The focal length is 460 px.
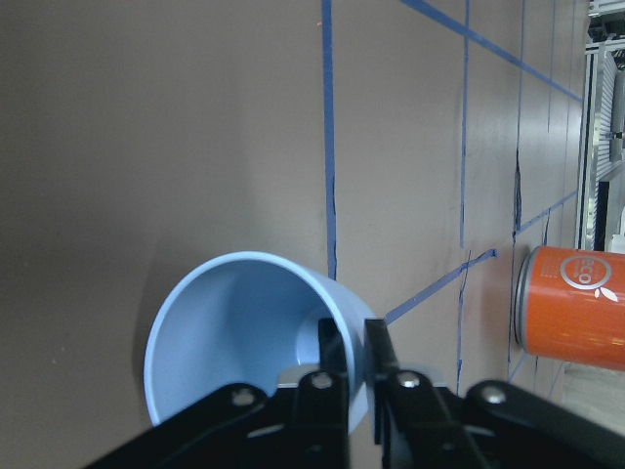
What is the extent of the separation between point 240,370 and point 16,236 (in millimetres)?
112

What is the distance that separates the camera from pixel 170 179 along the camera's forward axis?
0.182 metres

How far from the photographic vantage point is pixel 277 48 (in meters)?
0.225

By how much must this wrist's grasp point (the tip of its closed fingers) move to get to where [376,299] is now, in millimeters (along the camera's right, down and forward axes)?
(29, 10, 175)

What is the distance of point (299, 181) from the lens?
24.9cm

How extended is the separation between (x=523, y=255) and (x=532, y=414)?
0.691 metres

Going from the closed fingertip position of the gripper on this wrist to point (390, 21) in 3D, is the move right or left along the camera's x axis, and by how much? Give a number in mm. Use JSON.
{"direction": "right", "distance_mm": 36}

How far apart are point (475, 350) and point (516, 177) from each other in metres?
0.252

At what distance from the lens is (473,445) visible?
0.269ft

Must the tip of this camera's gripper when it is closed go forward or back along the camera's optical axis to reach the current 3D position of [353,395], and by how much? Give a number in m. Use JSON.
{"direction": "back", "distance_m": 0.025}

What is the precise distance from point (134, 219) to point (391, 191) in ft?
0.683

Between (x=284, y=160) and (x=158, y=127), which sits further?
(x=284, y=160)

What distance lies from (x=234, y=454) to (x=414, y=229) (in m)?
0.297

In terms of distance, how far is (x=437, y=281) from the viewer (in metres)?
0.433

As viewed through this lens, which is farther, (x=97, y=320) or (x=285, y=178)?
(x=285, y=178)

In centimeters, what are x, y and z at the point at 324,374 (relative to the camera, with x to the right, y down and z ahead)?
(0.1, 3.6, 11.6)

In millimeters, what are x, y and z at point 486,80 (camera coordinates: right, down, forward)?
(181, -166, 497)

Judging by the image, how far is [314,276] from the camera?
0.539ft

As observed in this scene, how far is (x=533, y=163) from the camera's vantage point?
0.722 metres

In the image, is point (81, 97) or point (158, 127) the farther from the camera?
point (158, 127)

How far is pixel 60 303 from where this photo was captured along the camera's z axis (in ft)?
0.497

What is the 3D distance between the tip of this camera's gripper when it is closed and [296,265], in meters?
0.034

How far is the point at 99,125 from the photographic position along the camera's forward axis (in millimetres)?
157

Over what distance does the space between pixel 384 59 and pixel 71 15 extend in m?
0.212

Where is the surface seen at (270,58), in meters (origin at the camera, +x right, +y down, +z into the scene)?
(-0.024, -0.085, 0.222)

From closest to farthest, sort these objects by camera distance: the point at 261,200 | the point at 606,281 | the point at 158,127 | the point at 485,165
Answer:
the point at 158,127 → the point at 261,200 → the point at 485,165 → the point at 606,281

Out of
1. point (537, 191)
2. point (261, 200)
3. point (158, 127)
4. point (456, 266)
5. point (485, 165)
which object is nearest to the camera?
point (158, 127)
